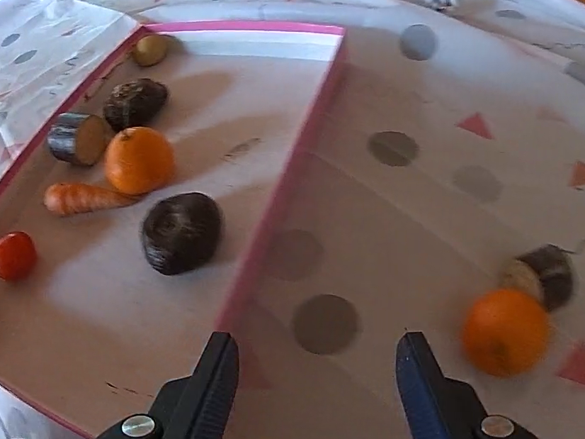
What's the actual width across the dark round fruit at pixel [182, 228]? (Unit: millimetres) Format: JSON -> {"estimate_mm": 41}
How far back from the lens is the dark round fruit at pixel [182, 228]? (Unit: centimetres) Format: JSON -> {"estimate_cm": 20.5}
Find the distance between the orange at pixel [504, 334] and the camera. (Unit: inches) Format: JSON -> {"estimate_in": 6.4}
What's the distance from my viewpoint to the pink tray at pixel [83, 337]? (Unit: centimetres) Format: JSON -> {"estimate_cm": 19.7}
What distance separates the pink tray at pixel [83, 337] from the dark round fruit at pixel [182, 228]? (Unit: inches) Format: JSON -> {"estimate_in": 3.1}
